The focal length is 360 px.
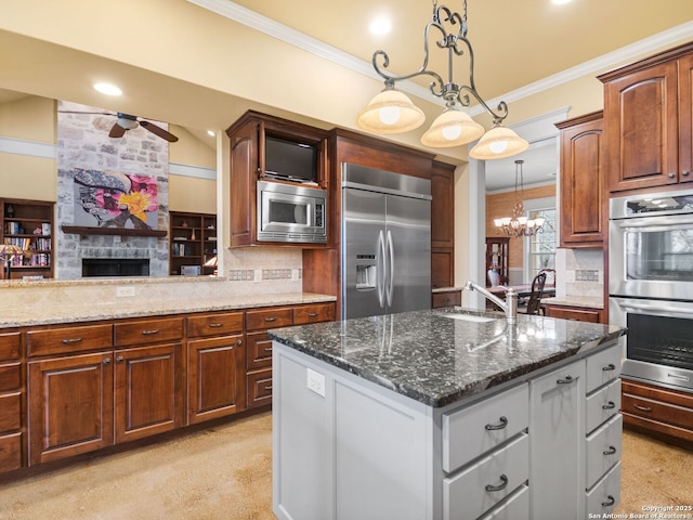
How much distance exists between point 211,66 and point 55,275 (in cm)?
641

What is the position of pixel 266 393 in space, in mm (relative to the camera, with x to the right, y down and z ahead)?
(-652, 1095, 2945)

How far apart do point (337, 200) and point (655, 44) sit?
294cm

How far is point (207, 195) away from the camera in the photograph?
8.48m

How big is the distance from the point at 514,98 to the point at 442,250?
6.10 ft

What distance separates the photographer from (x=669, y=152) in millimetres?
2361

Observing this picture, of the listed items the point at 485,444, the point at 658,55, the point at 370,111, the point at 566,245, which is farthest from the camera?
the point at 566,245

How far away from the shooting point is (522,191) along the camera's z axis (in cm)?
883

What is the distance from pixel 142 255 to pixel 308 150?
5.72 m

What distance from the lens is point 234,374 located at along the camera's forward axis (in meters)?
2.78

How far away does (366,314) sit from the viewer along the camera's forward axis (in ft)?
11.4

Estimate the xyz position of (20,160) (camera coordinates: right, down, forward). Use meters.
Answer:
(-5.92, -1.80, 6.52)

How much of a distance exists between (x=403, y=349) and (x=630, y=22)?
322 cm

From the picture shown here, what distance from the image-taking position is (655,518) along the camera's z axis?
5.87 feet

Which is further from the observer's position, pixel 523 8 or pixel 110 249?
pixel 110 249

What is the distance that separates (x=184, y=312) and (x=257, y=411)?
1.12 meters

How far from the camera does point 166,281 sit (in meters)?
3.08

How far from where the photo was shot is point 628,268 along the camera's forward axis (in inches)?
99.4

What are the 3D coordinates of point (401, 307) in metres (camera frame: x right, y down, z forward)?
(0.57, 0.49, 3.72)

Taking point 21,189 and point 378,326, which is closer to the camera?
point 378,326

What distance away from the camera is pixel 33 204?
661 centimetres

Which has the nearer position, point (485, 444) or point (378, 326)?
point (485, 444)

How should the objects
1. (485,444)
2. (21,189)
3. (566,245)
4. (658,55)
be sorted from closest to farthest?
1. (485,444)
2. (658,55)
3. (566,245)
4. (21,189)
